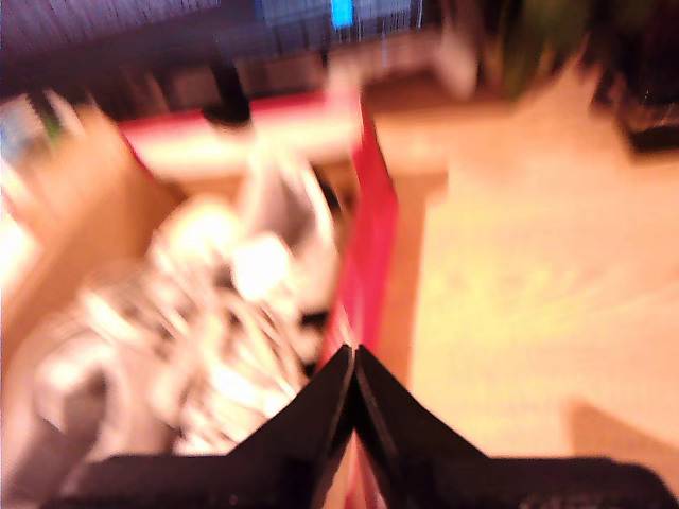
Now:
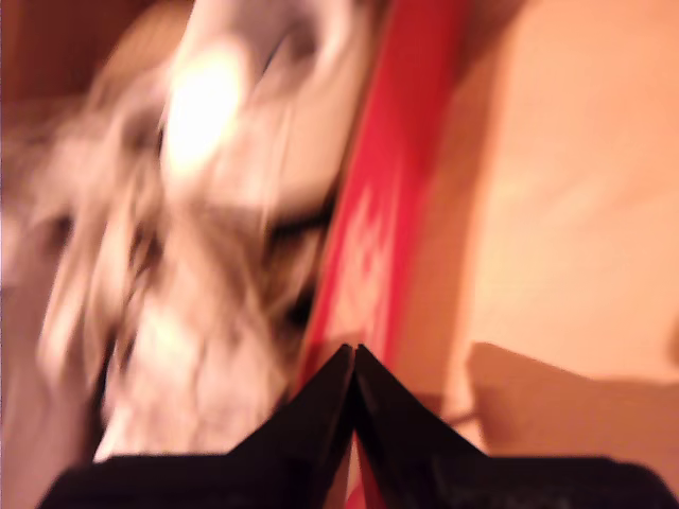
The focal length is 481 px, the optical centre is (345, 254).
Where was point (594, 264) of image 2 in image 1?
[451, 315]
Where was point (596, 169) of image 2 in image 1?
[446, 265]
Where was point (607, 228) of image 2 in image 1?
[455, 295]
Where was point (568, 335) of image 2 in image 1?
[441, 356]
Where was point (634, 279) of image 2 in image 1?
[472, 320]
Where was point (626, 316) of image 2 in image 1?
[470, 340]
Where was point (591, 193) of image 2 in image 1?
[445, 278]
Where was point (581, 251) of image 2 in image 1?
[444, 310]
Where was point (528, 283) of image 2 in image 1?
[417, 332]
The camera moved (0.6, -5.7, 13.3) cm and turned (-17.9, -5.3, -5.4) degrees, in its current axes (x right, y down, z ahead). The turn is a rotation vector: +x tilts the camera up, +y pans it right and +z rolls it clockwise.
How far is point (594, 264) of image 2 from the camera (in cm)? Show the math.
In image 1: (451, 315)
Lens distortion: small
Corrected for the turn = (451, 315) rotated by (17.9, 5.3, 5.4) degrees = (501, 175)
Shift in x = 501 - 594 = -93 px
Pixels from centre = 501 - 345 = 156 px
Depth = (focal length * move right - pixels from centre * move ahead) / shift = (481 * 0.6 - 156 * 13.3) / (-93) = (288.6 - 2074.8) / (-93) = -1786.2 / (-93) = 19.2 cm
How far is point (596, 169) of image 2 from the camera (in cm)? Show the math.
In image 1: (446, 265)
Lens distortion: small
Corrected for the turn = (446, 265) rotated by (17.9, 5.3, 5.4) degrees = (505, 122)
Shift in x = 505 - 596 = -91 px
Pixels from centre = 505 - 345 = 160 px
Depth = (focal length * move right - pixels from centre * move ahead) / shift = (481 * 0.6 - 160 * 13.3) / (-91) = (288.6 - 2128) / (-91) = -1839.4 / (-91) = 20.2 cm
